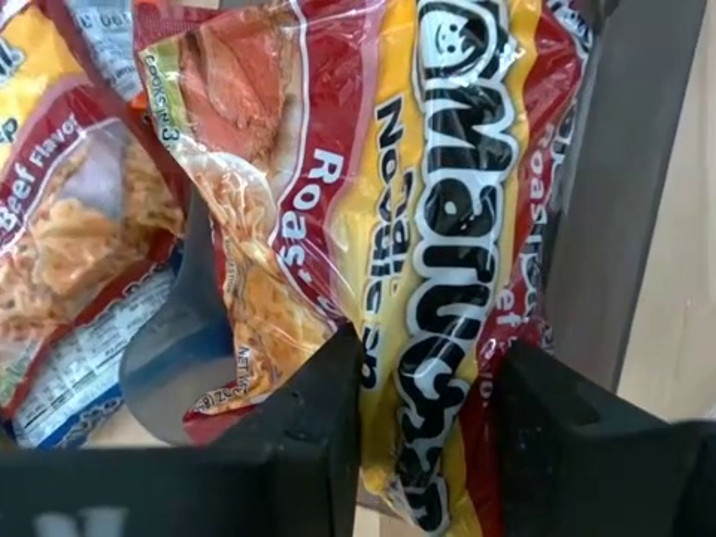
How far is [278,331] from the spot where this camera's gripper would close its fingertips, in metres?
0.04

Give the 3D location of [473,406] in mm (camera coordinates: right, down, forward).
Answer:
(21, 25, 87)

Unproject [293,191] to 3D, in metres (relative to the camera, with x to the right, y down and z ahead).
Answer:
(-0.014, -0.017, 0.106)

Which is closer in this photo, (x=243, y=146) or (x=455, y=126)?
(x=455, y=126)

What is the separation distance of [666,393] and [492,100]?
16.5 centimetres

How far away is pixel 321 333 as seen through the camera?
0.11 m

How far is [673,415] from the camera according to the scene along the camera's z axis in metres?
0.19

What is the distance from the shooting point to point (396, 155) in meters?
0.09

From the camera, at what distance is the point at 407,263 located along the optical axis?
0.269ft

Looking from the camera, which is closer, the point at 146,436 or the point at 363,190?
the point at 363,190

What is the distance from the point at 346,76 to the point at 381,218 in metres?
0.03

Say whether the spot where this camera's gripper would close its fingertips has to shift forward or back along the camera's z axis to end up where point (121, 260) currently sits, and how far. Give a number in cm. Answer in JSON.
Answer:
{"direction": "forward", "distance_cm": 8.2}

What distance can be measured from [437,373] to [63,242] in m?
0.17

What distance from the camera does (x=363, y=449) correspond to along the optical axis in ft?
0.30

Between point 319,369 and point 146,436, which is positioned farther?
point 146,436

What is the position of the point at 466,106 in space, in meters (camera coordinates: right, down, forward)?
(0.018, -0.027, 0.079)

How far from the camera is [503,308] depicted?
0.277ft

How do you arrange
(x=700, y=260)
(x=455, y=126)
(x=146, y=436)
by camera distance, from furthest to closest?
(x=146, y=436)
(x=700, y=260)
(x=455, y=126)

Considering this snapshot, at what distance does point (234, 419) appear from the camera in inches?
5.34

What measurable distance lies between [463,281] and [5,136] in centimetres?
18.8

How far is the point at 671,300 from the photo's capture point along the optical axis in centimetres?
18.5

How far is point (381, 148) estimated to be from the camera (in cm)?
9.1

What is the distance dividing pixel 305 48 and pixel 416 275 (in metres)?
0.05

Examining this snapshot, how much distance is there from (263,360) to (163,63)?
0.261ft

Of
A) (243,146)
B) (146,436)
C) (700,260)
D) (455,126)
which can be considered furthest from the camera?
(146,436)

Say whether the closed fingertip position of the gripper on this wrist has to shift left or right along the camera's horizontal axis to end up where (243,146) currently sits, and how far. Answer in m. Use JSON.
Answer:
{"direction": "left", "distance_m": 0.038}

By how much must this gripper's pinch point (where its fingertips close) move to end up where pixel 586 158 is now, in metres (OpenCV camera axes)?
(0.077, -0.060, 0.077)
